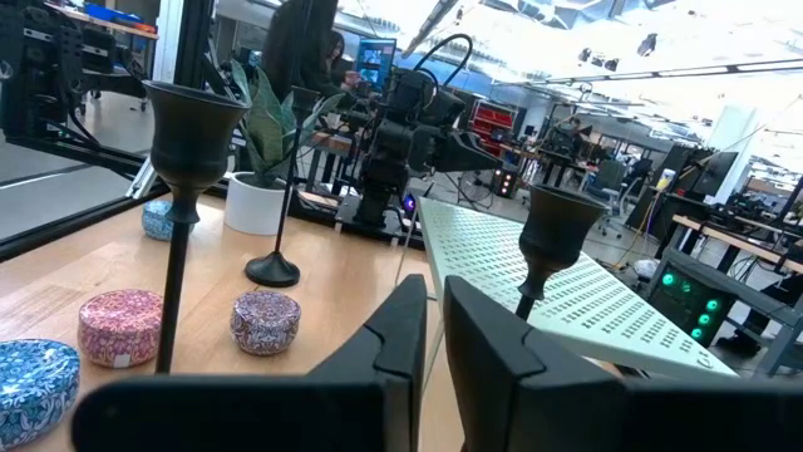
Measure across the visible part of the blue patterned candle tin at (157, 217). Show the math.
True span ≈ 5.1 cm
Edge pixels: (157, 200), (157, 239)
Apparent span = 239 − 200 = 39 px
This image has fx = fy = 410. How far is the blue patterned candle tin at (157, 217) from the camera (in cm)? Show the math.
Depth = focal length × true span / apparent span = 410 × 5.1 / 39 = 53.6 cm
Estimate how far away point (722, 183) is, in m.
3.446
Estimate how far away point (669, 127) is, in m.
4.943
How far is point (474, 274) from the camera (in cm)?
32.9
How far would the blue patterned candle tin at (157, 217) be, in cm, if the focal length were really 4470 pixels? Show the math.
Depth = focal length × true span / apparent span = 4470 × 5.1 / 39 = 584.5 cm
